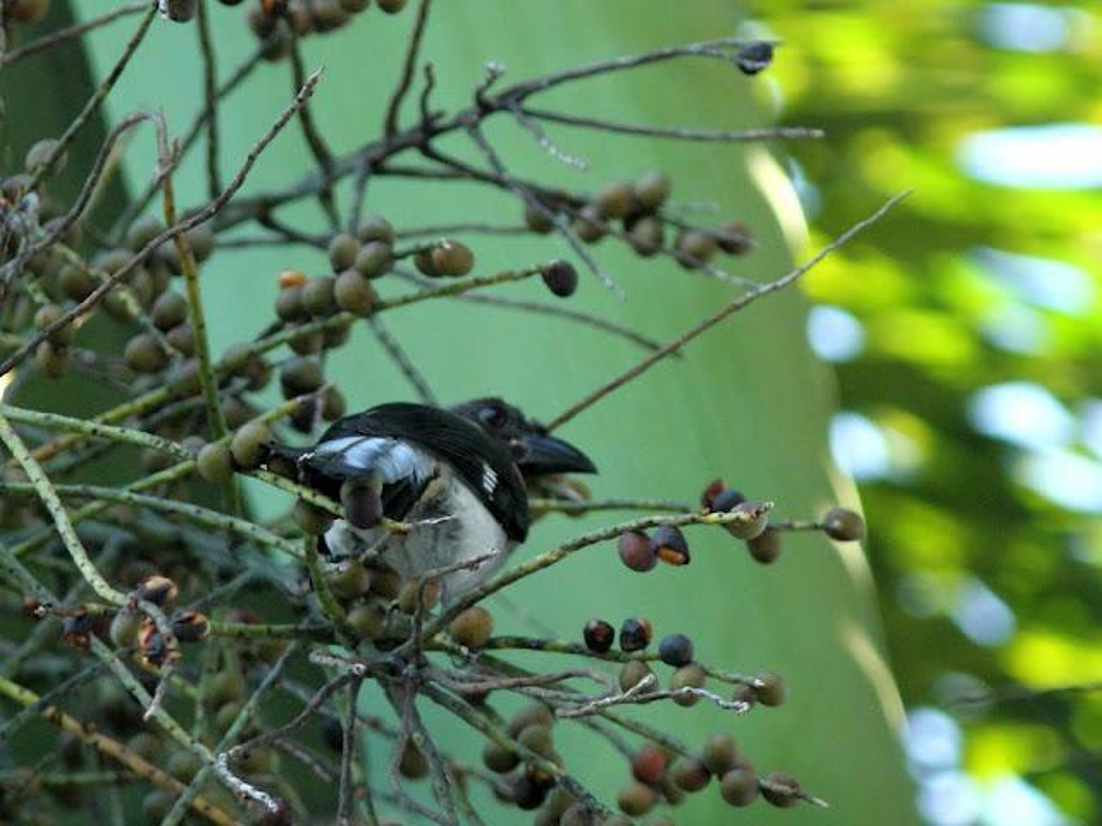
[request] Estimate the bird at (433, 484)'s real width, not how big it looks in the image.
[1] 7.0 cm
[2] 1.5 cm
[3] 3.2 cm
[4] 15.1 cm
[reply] [1] 7.0 cm
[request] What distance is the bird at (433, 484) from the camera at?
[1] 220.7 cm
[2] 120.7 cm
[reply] [2] 120.7 cm
